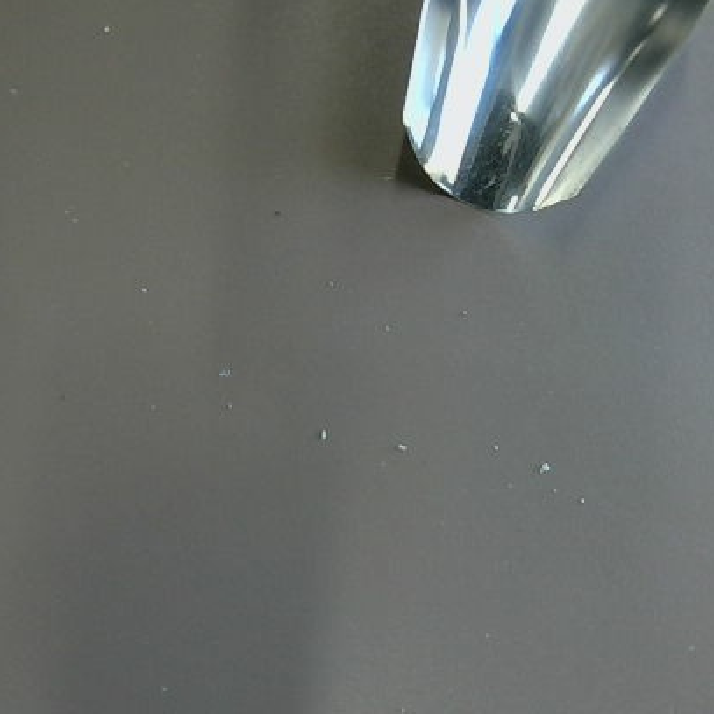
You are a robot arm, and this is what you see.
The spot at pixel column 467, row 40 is 2.0 cm above the table.
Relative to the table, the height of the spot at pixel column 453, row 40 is 2.0 cm.
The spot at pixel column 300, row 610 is 0.0 cm above the table.
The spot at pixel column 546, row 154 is 1.6 cm above the table.
